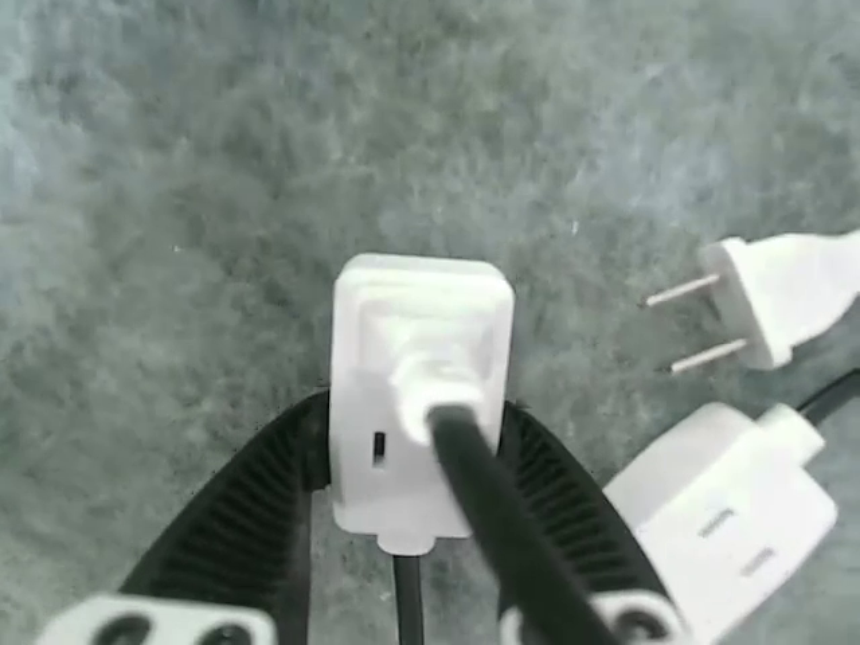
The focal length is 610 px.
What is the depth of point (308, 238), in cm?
13.4
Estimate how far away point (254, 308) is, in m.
0.138
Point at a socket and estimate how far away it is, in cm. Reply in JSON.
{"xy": [419, 335], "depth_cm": 10.4}
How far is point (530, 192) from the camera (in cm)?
13.1
